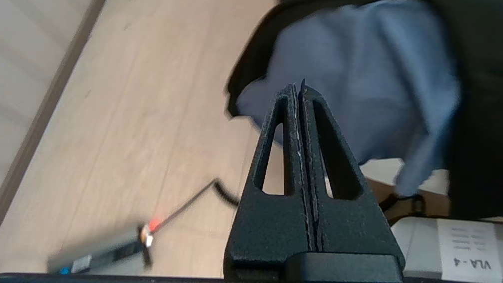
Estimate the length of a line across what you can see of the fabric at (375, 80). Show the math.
Physical size ≈ 20.8 cm
Endpoints: (280, 34), (451, 118)
Apparent size = √((451 - 280)² + (118 - 34)²) = 191 px
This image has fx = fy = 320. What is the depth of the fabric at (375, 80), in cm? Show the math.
Distance from the camera = focal length × physical size / apparent size = 320 × 20.8 / 191 = 34.8 cm
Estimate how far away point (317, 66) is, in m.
0.35
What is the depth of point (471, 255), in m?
0.55
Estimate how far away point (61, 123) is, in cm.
93.9
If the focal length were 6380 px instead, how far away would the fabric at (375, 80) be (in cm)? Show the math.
Distance from the camera = focal length × physical size / apparent size = 6380 × 20.8 / 191 = 694.8 cm
